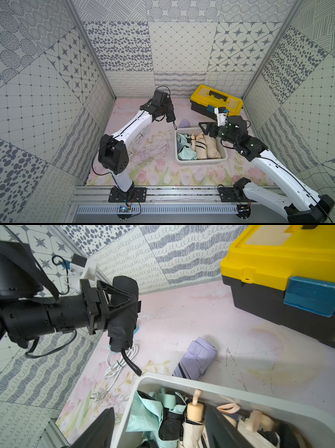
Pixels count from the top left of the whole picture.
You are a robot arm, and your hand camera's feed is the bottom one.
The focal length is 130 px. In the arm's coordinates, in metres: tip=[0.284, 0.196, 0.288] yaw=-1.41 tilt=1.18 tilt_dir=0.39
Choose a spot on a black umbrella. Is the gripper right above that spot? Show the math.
Black umbrella: at (124, 323)
Where the gripper would land: (219, 437)
Error right in the image ~ -0.105 m
Error up in the image ~ 0.171 m
Image right, in the arm's axes = (cos(yaw), sin(yaw)) = (cos(-1.41), sin(-1.41)) = (0.160, -0.987)
Image up, in the arm's axes = (-sin(yaw), cos(yaw)) = (0.987, 0.160)
Move = error right * image right + error up * image up = -0.105 * (0.160, -0.987) + 0.171 * (0.987, 0.160) = (0.152, 0.131) m
Goal = tip + move = (0.284, 0.196) + (0.152, 0.131) = (0.436, 0.327) m
Length of the move = sqrt(0.152**2 + 0.131**2) = 0.201 m
Lined up (within 0.02 m)? 0.201 >= 0.02, so no
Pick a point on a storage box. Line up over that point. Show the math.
Storage box: at (175, 380)
Where the gripper would land: (219, 437)
Error right in the image ~ -0.035 m
Error up in the image ~ 0.076 m
Image right, in the arm's axes = (cos(yaw), sin(yaw)) = (cos(-1.41), sin(-1.41)) = (0.160, -0.987)
Image up, in the arm's axes = (-sin(yaw), cos(yaw)) = (0.987, 0.160)
Move = error right * image right + error up * image up = -0.035 * (0.160, -0.987) + 0.076 * (0.987, 0.160) = (0.069, 0.047) m
Goal = tip + move = (0.284, 0.196) + (0.069, 0.047) = (0.353, 0.243) m
Length of the move = sqrt(0.069**2 + 0.047**2) = 0.083 m
Lined up before moving (within 0.02 m)? 0.083 >= 0.02, so no
